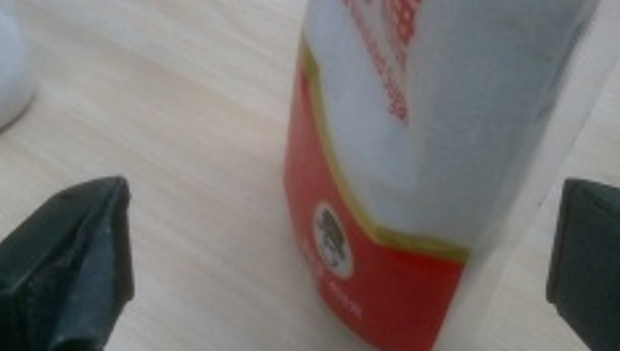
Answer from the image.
Need the farther of the red-and-white stand-up pouch seen at x=468, y=91 and the spot at x=273, y=291 from the camera. Answer: The spot at x=273, y=291.
Any idea how far the spot at x=236, y=304 is from the red-and-white stand-up pouch seen at x=468, y=91? Report lengths in centimetres. Answer: Approx. 11.4 centimeters.
Find the difference in distance from the camera, the spot at x=164, y=138 versus the spot at x=415, y=149. Report lengths in centimetres. Answer: Approx. 12.1 centimeters.
What's the z-distance of the spot at x=428, y=46 from the camera? Report lengths in centimetres. Answer: Approx. 10.8 centimeters.
